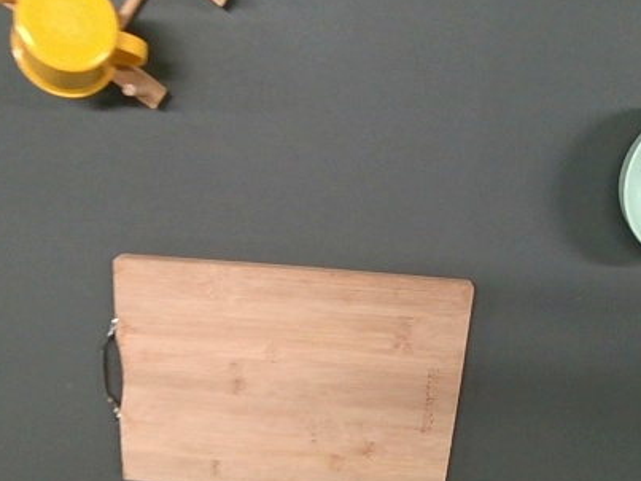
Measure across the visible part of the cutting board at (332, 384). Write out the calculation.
True size ≈ 32.7 cm
Edges: (121, 367), (457, 395)
Size in the image = √((457 - 121)² + (395 - 367)²) = 337 px
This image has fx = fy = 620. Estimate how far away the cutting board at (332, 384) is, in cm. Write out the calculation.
Depth = focal length × true size / size in the image = 620 × 32.7 / 337 = 60.2 cm
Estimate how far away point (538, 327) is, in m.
0.574
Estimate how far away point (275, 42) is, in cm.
51.7
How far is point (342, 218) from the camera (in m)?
0.557
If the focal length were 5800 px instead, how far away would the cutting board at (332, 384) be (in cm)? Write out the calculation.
Depth = focal length × true size / size in the image = 5800 × 32.7 / 337 = 562.8 cm
